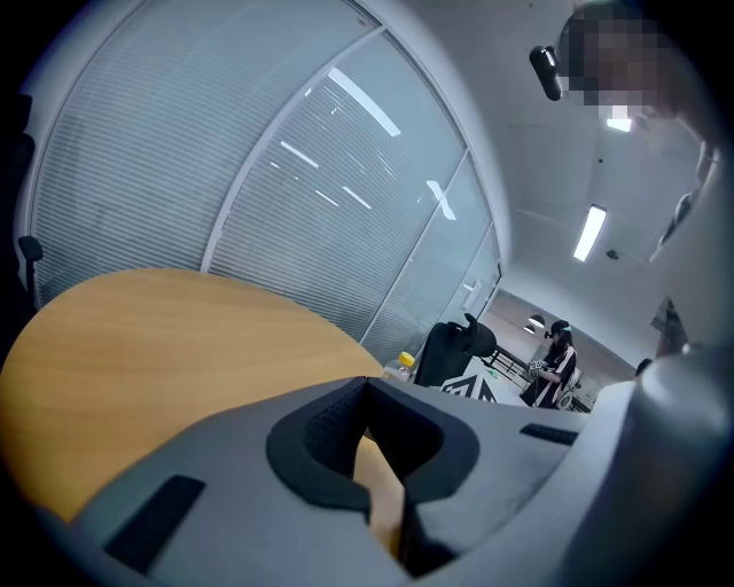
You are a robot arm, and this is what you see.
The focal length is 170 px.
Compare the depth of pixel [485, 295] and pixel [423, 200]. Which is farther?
pixel [485, 295]
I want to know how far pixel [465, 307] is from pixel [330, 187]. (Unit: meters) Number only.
2.43
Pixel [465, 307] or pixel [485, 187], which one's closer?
pixel [485, 187]
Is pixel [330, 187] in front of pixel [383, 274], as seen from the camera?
yes
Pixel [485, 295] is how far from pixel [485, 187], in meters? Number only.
2.05
